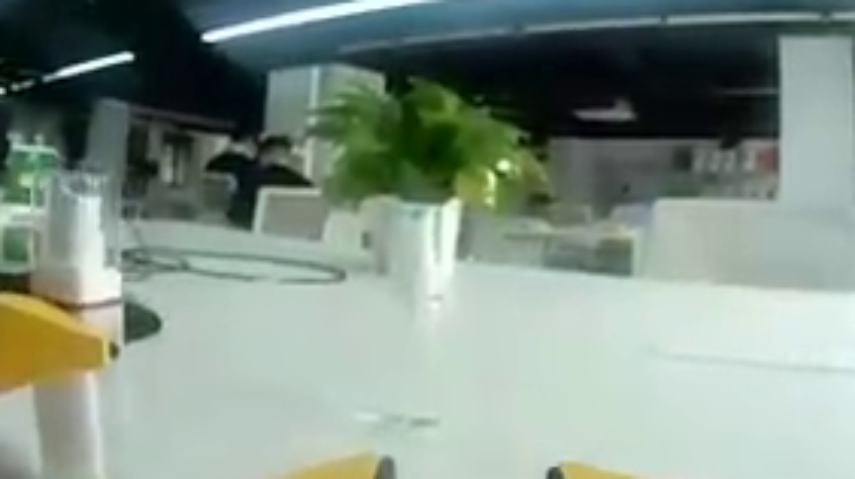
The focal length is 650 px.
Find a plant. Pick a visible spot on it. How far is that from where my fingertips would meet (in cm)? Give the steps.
Where the fingertips would meet: at (551, 423), depth ≈ 12.8 cm
Plant: at (422, 140), depth ≈ 94.7 cm
Ahead = object depth - fingertip depth = 94.7 - 12.8 = 81.9 cm
Right of the fingertips ≈ -12.2 cm
Down from the fingertips ≈ -8.5 cm
Total distance = √(ahead² + right² + down²) = √(81.9² + (-12.2)² + (-8.5)²) = 83.2 cm
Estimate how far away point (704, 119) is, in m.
5.32
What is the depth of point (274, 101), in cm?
512.3
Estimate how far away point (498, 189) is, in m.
1.00
